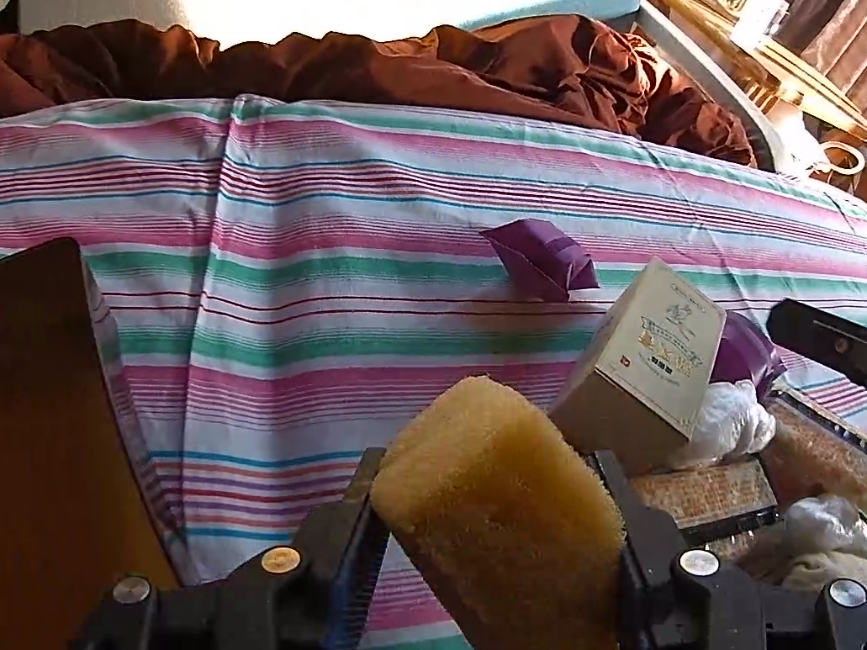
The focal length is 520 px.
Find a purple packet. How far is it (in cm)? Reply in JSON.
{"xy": [543, 263], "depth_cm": 25.1}
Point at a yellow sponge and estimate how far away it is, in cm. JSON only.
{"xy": [492, 506], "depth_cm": 8.3}
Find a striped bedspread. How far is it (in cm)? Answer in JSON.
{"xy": [296, 271], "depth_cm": 24.4}
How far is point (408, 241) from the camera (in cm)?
27.4
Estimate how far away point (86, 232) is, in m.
0.207
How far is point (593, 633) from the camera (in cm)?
7.9
